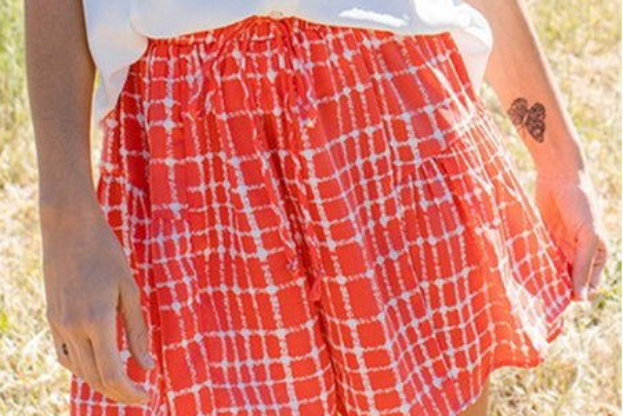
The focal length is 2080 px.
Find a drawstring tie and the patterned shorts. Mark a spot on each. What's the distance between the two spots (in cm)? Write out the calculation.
Drawstring tie: at (297, 96), depth ≈ 178.7 cm
Patterned shorts: at (315, 248), depth ≈ 177.9 cm
Difference in the image plane ≈ 13.1 cm
Depth difference = 178.7 − 177.9 = 0.8 cm
Total distance = √(difference in the image plane² + depth difference²) = √(13.1² + 0.8²) = 13.1 cm
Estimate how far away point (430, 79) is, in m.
1.841
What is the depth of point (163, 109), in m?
1.780
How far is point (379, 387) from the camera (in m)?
1.769
